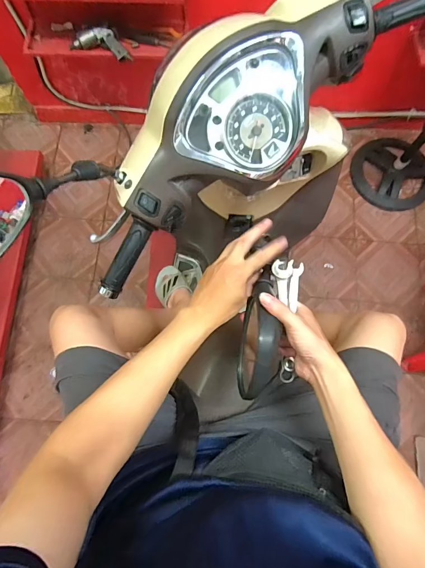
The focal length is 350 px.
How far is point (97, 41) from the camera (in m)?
1.28
